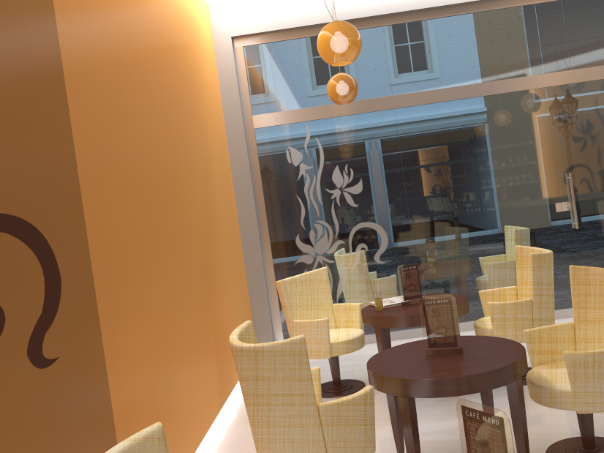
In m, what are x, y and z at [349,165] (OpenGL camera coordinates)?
(0.51, 0.67, -7.03)

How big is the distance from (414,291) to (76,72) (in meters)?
3.18

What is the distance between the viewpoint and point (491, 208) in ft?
22.8

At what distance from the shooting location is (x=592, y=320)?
383 centimetres

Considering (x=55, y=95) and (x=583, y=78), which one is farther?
(x=583, y=78)

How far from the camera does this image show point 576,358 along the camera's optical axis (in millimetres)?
3264

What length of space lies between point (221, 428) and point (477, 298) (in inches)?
129

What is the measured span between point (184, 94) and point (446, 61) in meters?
3.03

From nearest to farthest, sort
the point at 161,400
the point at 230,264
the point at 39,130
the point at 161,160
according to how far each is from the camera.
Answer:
the point at 39,130 < the point at 161,400 < the point at 161,160 < the point at 230,264

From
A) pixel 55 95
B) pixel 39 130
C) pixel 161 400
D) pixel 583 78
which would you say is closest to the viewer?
pixel 39 130

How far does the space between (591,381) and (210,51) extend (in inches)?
197

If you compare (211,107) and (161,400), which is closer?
(161,400)

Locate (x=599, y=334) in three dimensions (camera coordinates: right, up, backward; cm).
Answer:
(177, -64, -379)

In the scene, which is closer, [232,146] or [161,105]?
[161,105]

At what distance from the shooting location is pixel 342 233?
23.2 ft

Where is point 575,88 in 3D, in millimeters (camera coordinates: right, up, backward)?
(2940, 1484, -6812)

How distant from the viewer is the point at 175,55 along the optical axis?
5.21 metres

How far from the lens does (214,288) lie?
551cm

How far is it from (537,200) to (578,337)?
129 inches

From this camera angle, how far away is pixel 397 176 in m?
7.00

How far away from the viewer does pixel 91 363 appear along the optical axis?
2.93m

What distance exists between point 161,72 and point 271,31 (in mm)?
2538

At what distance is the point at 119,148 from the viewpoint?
3.64m
